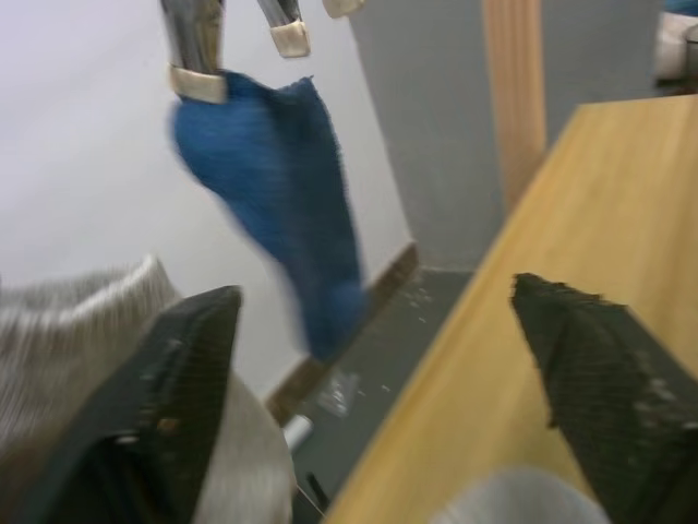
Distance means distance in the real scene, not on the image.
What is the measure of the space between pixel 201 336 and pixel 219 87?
0.315 feet

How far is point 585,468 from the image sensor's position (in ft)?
0.25

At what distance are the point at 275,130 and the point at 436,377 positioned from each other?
165mm

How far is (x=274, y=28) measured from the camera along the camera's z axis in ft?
0.52

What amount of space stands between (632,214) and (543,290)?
26.6 cm

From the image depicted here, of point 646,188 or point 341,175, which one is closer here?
point 341,175

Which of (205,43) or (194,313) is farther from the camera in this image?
(205,43)

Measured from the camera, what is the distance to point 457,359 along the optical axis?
25.2 cm

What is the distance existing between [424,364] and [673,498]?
0.645 ft

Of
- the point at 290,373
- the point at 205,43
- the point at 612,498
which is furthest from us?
the point at 290,373

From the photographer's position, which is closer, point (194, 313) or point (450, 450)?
point (194, 313)

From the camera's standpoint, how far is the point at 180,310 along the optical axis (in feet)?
0.27

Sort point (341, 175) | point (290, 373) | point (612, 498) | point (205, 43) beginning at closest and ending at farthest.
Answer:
point (612, 498), point (205, 43), point (341, 175), point (290, 373)

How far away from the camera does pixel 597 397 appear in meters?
0.07

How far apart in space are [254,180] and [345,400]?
2.911 feet

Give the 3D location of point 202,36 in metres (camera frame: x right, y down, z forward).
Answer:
(-0.044, -0.069, 0.133)

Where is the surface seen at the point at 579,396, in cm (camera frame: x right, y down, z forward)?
(4.3, 2.5, 7.8)

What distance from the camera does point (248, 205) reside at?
15.9 centimetres

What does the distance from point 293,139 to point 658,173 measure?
313mm

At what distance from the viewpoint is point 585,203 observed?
32.9cm

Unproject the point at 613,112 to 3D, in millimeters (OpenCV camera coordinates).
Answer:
(266, -147, 426)

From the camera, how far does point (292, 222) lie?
0.17m

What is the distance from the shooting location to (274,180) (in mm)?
155
